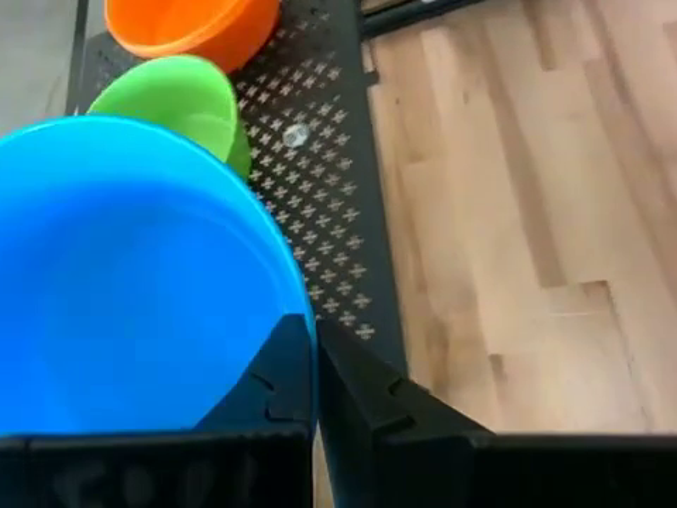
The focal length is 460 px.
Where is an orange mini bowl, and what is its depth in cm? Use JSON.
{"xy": [212, 28], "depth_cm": 26.8}
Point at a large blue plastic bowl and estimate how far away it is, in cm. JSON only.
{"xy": [93, 289], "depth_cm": 15.1}
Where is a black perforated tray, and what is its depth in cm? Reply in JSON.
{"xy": [301, 83], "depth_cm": 28.9}
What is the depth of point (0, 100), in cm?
222.3
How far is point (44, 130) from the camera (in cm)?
11.2
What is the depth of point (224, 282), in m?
0.140
